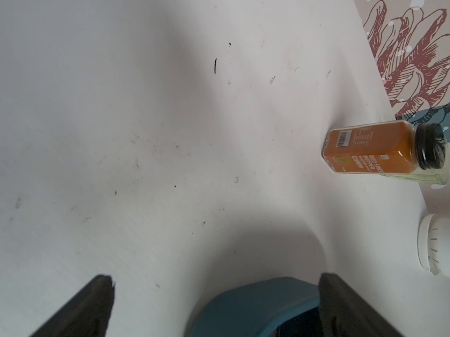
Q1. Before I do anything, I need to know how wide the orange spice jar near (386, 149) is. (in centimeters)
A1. 5.3cm

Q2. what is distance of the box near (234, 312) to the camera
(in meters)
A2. 0.161m

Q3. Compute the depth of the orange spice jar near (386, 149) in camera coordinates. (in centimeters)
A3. 24.1cm

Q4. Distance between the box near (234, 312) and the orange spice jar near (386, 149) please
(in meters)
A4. 0.209m

